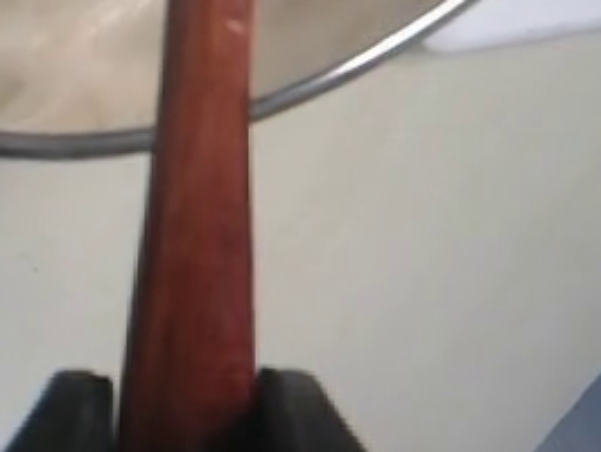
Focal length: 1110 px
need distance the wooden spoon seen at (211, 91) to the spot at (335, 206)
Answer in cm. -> It comes to 23.0 cm.
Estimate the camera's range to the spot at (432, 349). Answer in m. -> I'd say 0.491 m.
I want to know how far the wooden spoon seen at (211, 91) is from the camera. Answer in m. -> I'd say 0.102 m.
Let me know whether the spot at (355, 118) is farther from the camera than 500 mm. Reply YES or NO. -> NO
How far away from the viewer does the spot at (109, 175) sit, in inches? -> About 9.7 in.
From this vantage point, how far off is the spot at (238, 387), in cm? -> It's roughly 10.6 cm from the lens.
